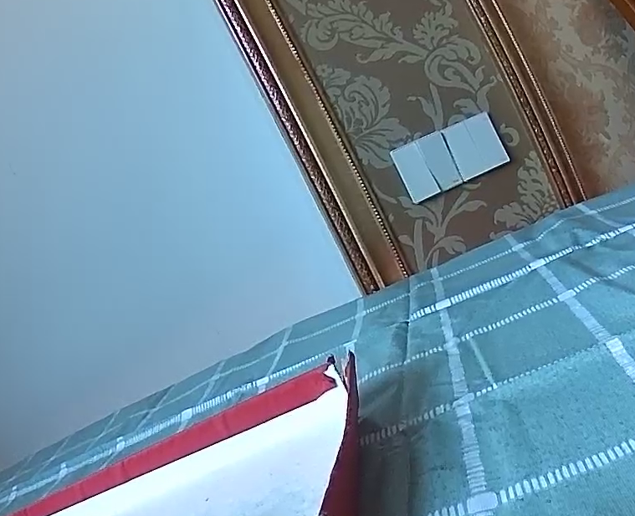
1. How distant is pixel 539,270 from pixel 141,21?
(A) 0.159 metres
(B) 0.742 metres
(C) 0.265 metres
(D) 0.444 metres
B
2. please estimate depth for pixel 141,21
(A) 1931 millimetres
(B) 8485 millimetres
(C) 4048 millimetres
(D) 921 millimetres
D
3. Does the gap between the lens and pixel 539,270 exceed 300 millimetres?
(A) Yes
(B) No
A
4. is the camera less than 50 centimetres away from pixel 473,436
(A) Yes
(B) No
A
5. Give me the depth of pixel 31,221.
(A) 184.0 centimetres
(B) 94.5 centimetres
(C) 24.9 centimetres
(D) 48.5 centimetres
B
